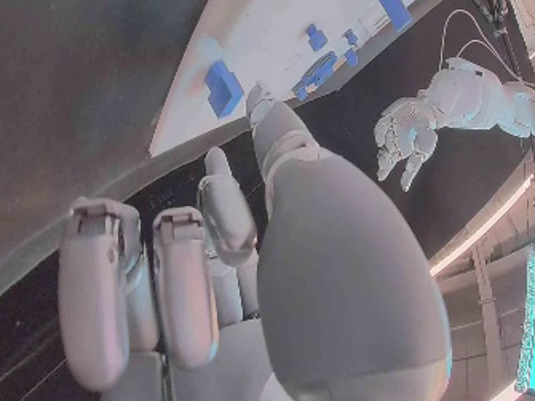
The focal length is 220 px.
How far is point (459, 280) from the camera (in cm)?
227.2
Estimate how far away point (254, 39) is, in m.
0.107
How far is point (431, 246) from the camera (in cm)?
123.9
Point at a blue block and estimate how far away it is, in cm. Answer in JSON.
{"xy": [224, 95], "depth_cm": 12.6}
